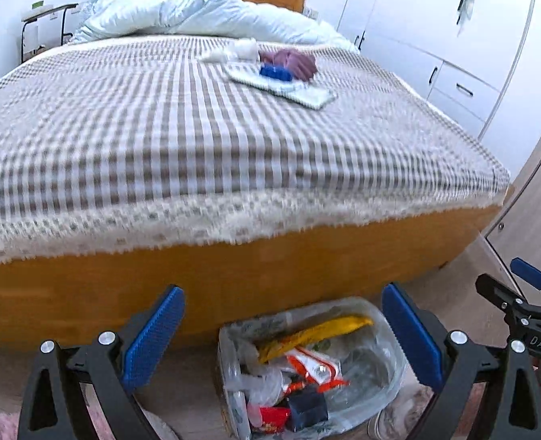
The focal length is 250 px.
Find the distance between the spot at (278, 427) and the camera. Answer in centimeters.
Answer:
28.3 cm.
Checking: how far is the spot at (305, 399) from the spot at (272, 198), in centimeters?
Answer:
~31.7 cm
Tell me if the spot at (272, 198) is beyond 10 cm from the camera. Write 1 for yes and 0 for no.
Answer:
1
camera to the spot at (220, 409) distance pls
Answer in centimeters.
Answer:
Around 38.3 cm.
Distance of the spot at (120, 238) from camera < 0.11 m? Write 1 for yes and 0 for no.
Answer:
0
